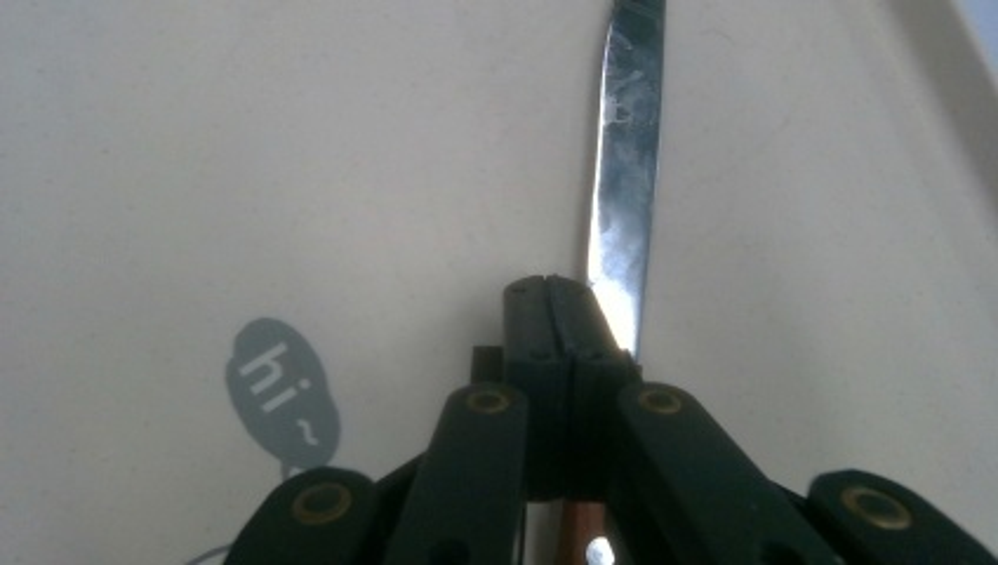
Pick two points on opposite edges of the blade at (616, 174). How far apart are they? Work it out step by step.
Physical size ~ 1.4 cm
Endpoints: (595, 173), (654, 178)
Size in pixels = sqrt((654 - 595)**2 + (178 - 173)**2) = 59 px
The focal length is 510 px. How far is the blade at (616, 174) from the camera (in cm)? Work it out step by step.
Depth = focal length * physical size / size in pixels = 510 * 1.4 / 59 = 12.1 cm
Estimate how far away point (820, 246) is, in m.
0.123
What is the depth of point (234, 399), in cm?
10.1
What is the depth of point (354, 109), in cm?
11.0
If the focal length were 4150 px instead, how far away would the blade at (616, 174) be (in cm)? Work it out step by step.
Depth = focal length * physical size / size in pixels = 4150 * 1.4 / 59 = 98.5 cm
